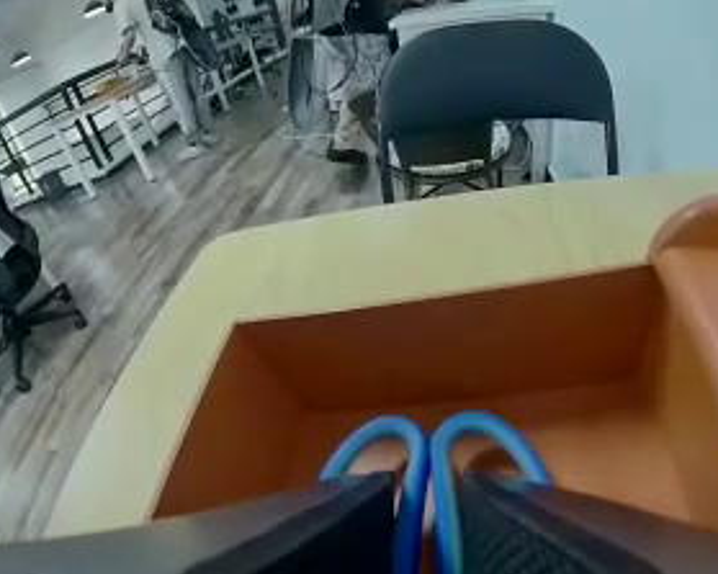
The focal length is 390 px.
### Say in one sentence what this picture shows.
A gripper with blue fingertips is held over an open orange-brown box on a light-coloured table in a workspace with chairs and a person in the background.

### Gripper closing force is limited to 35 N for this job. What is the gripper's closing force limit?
35 N

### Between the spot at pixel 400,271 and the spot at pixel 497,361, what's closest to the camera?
Measured from the camera, the closer of the spot at pixel 400,271 and the spot at pixel 497,361 is the spot at pixel 497,361.

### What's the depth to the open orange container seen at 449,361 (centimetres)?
From where the picture was taken, the open orange container seen at 449,361 is about 12.3 cm away.

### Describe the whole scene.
A gripper with blue looped fingertips reaches into an open orange-brown box on a pale yellow tabletop. A dark chair stands on the far side of the table, with cables and other items behind it. Further back on the left, a person stands on a wood-look floor near a table and a railing.

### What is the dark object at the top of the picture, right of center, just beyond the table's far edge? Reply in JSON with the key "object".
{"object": "chair"}

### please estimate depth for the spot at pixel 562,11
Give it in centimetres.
The spot at pixel 562,11 appears at a camera distance of 106.3 cm.

